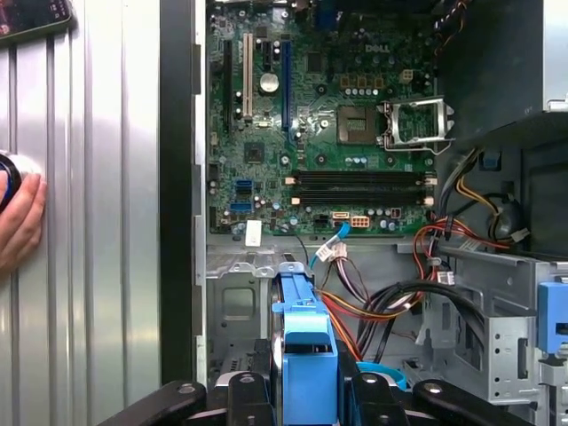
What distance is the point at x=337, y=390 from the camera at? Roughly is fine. around 5 in
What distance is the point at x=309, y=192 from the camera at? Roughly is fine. around 15 in
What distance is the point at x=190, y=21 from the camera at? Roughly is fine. around 8 in
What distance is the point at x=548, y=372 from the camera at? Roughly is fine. around 9 in
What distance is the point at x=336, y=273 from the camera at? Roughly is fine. around 15 in
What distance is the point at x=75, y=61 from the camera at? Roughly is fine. around 15 in
